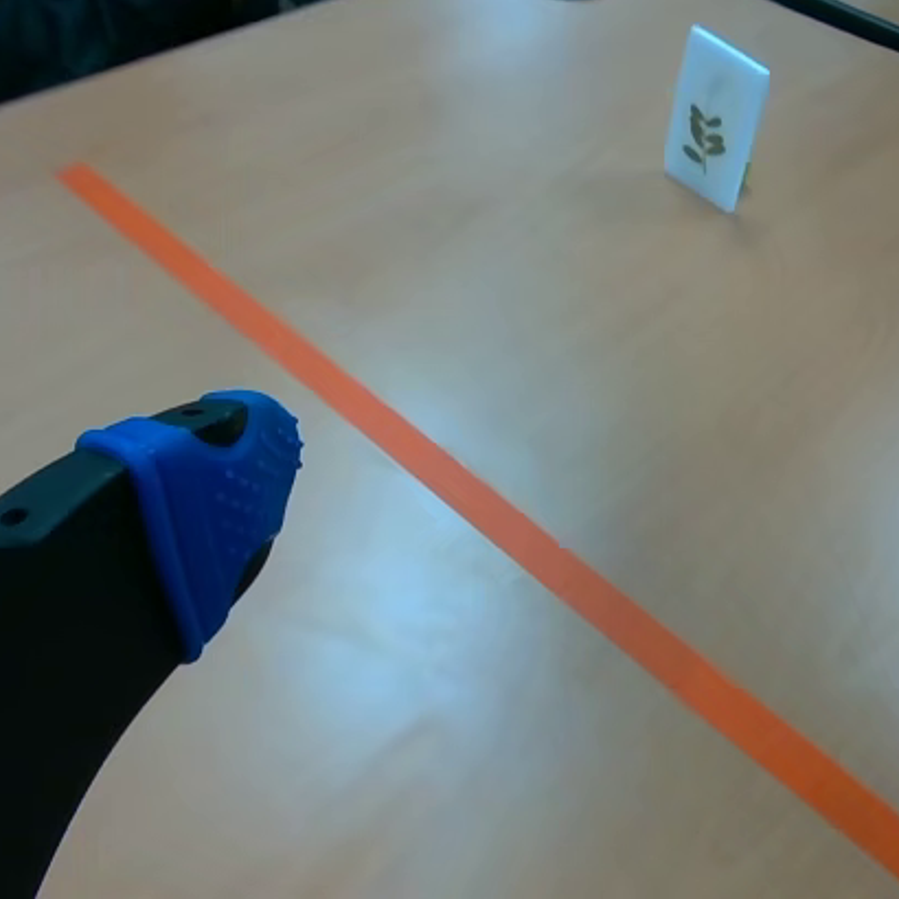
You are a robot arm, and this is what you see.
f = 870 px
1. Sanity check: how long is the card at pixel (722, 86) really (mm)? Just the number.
87
